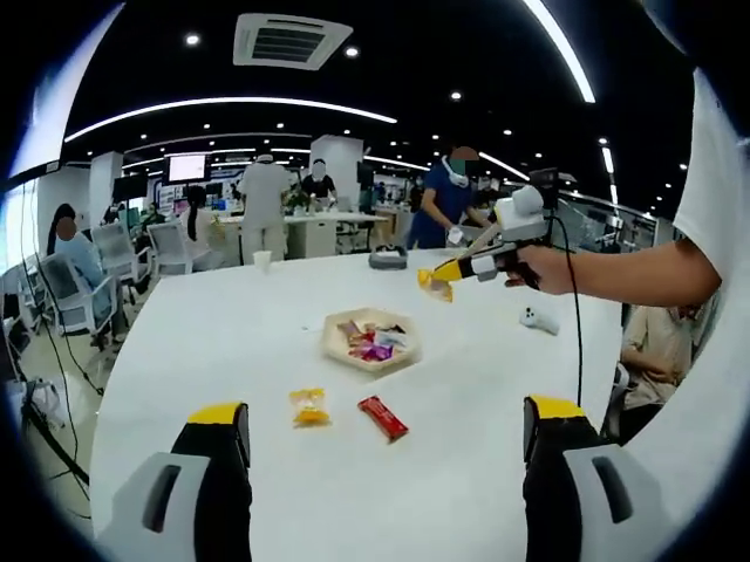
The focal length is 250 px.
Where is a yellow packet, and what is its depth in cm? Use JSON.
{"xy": [436, 287], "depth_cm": 37.3}
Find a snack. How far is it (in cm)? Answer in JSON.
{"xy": [383, 418], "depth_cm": 31.5}
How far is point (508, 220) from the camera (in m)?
0.30
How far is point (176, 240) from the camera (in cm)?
155.0
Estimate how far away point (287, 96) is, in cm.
276.8
